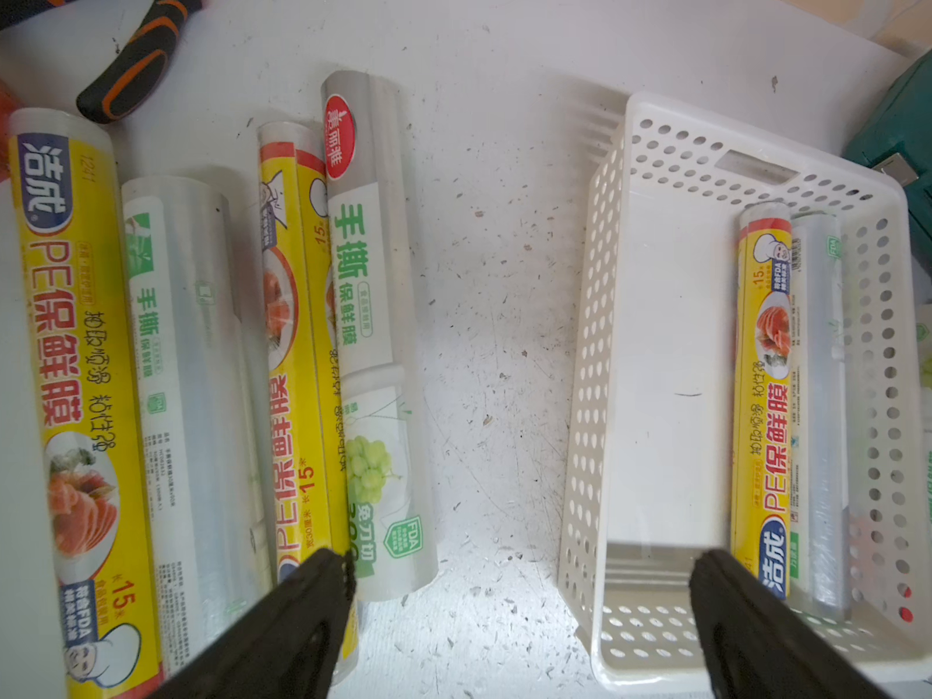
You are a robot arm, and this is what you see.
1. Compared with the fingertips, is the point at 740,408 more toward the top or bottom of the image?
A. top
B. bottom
A
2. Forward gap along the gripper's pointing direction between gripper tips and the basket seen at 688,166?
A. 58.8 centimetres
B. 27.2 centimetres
B
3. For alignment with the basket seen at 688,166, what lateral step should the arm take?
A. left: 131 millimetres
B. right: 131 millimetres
B
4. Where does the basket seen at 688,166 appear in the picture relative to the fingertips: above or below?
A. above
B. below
A
